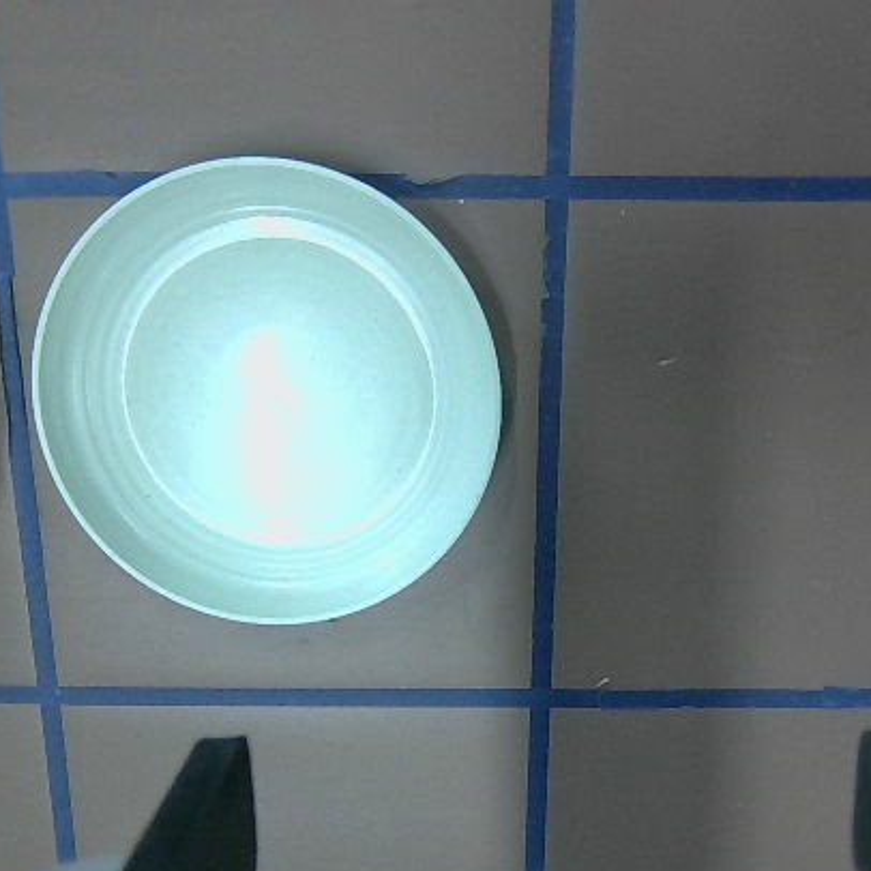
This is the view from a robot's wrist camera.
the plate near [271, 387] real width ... 0.196 meters.
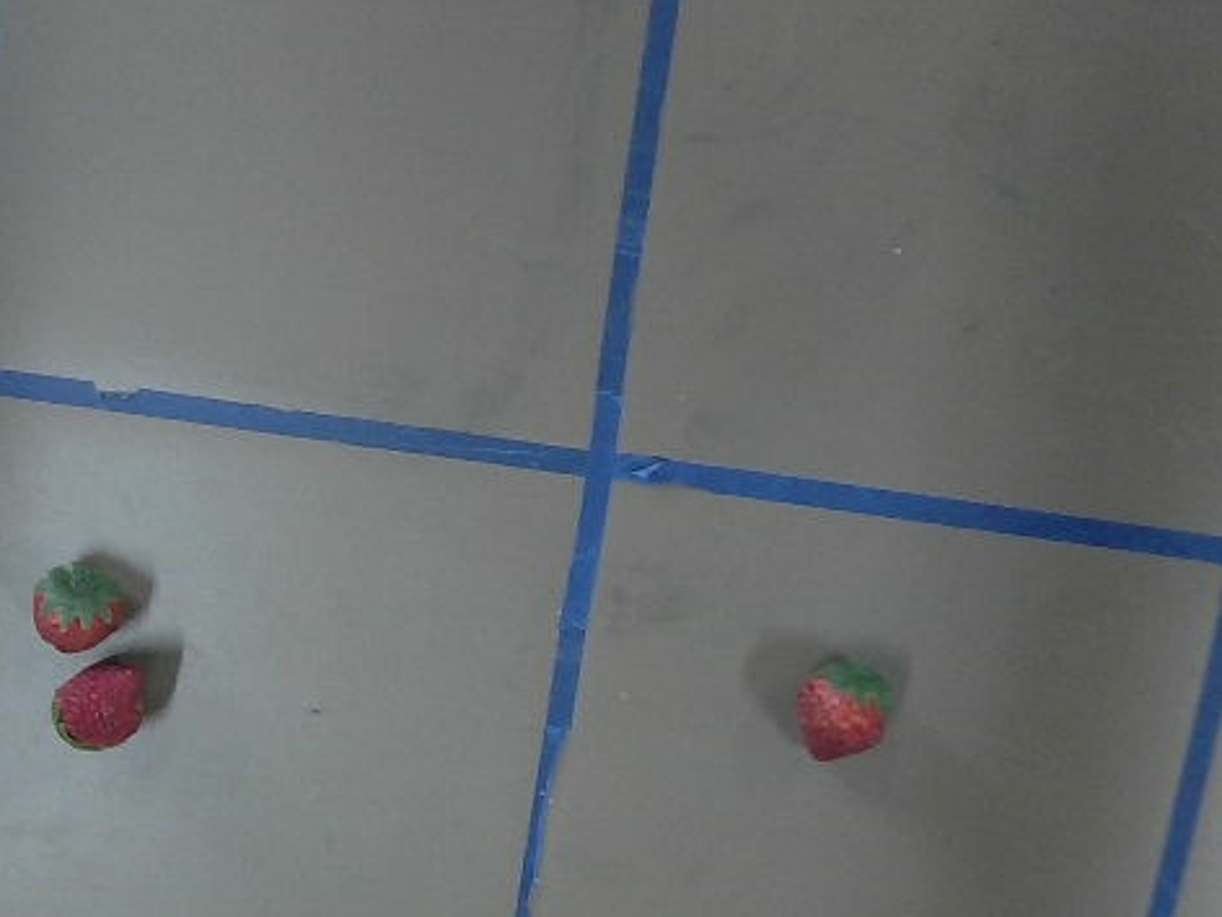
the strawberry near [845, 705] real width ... 0.033 meters.
